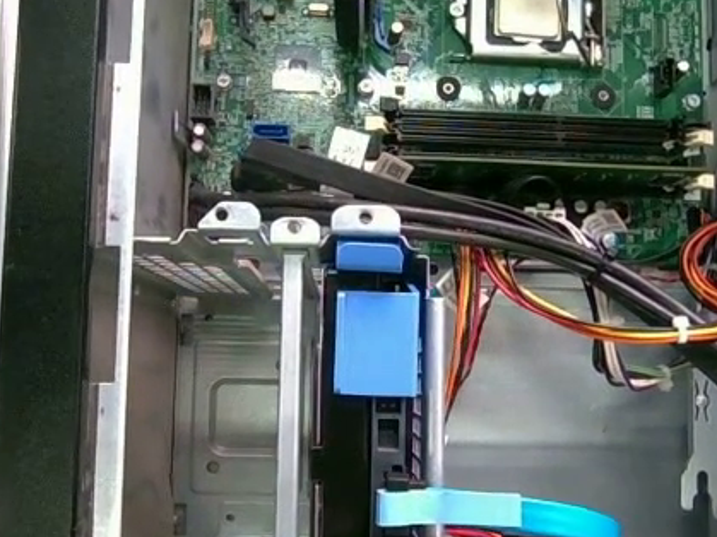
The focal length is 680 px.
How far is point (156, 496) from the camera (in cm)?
27.5
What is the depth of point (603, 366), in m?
0.276
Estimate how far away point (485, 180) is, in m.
0.297
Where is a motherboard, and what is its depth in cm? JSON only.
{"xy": [491, 48], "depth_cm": 31.9}
